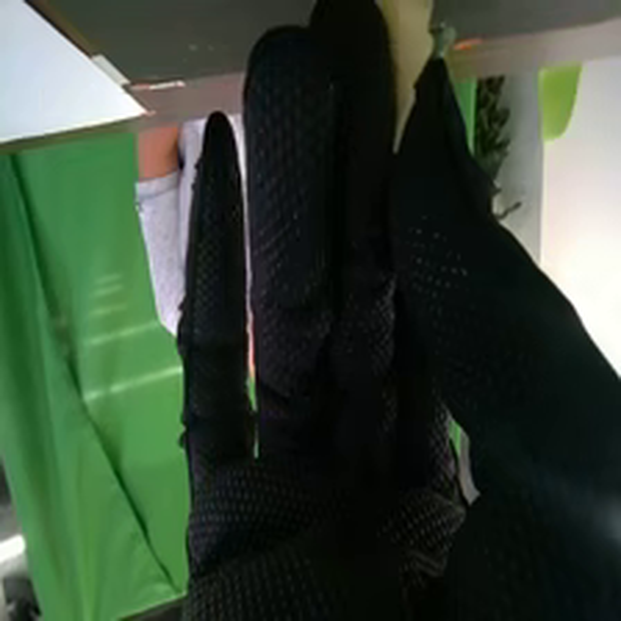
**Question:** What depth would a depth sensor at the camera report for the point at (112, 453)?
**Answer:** Around 103.1 cm.

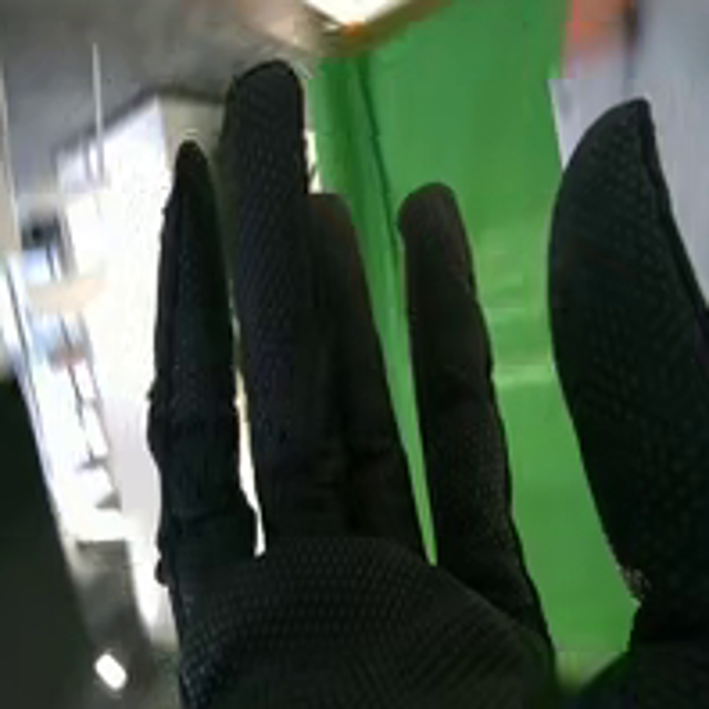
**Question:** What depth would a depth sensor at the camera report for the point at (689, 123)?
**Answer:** Around 55.3 cm.

